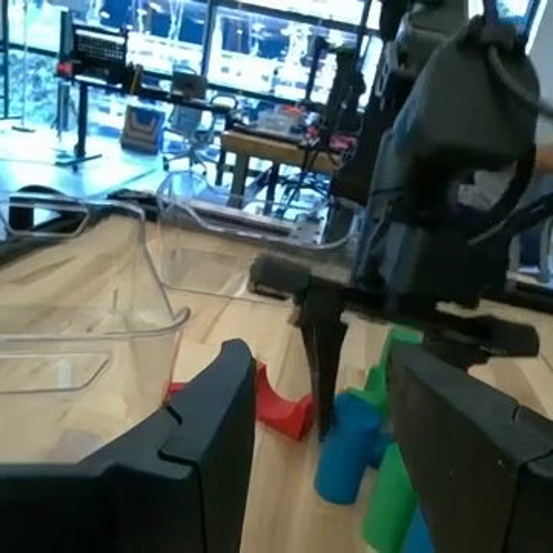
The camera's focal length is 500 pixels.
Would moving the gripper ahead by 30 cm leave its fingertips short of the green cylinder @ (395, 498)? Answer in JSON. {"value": false}
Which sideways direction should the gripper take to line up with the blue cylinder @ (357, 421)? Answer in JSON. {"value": "right"}
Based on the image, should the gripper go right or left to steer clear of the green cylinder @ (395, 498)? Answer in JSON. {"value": "left"}
